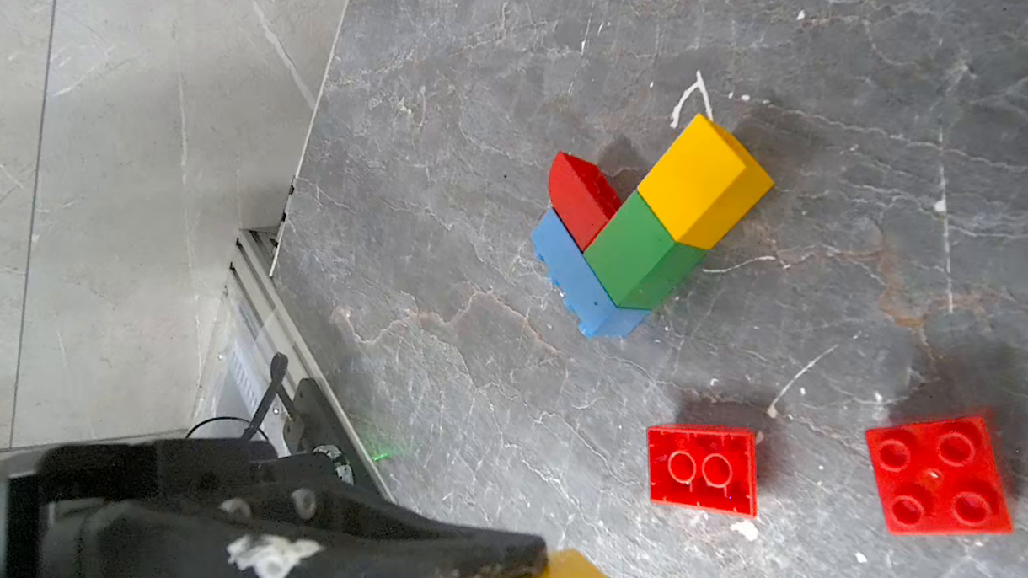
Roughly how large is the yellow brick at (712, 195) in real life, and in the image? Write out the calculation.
Physical size ≈ 4.1 cm
Endpoints: (666, 151), (738, 220)
Size in pixels = √((738 − 666)² + (220 − 151)²) = 100 px
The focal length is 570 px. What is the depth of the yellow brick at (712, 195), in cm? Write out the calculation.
Depth = focal length × physical size / size in pixels = 570 × 4.1 / 100 = 23.4 cm
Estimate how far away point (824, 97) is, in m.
0.226
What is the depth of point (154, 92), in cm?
50.9
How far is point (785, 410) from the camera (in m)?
0.237
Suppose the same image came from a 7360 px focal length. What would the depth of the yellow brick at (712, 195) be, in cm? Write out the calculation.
Depth = focal length × physical size / size in pixels = 7360 × 4.1 / 100 = 301.8 cm
